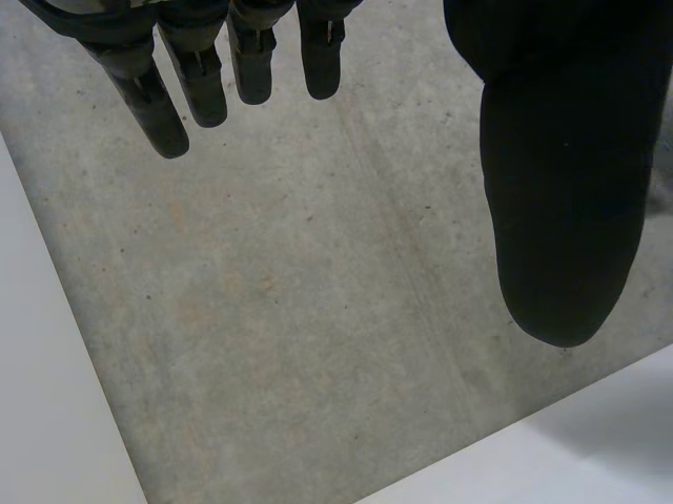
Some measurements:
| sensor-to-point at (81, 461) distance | 22.3 in |
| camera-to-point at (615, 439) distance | 23.2 in |
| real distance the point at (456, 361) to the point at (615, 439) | 10.0 in |
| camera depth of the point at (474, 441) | 29.2 in |
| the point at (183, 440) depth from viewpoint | 27.5 in |
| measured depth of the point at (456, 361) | 29.6 in |
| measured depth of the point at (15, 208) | 26.1 in |
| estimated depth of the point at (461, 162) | 30.7 in |
